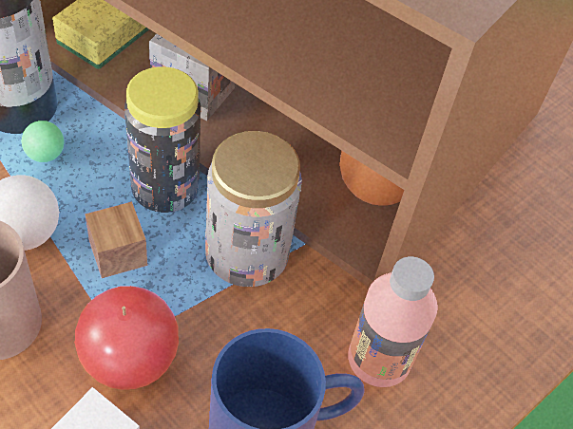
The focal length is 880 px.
(1) Please compare the sponge @ (95, 29) and the ball @ (23, 208) and say which is nearer to the camera.
Solution: the ball
(2) Camera distance of the surface at (187, 79)? Round it.
Solution: 74 cm
(3) Report the depth value at the surface at (17, 390). Round it.
Solution: 71 cm
(4) What is the Euclidean distance between the jar @ (163, 139) and the sponge @ (95, 29)? Round it.
Solution: 22 cm
(5) Camera distance of the surface at (170, 191)? Round it.
Solution: 79 cm
(6) Need depth of the jar @ (163, 139) from the camera. Round it.
Solution: 73 cm
(7) The surface at (385, 329) and the surface at (9, 79): which is further from the camera?
Solution: the surface at (9, 79)
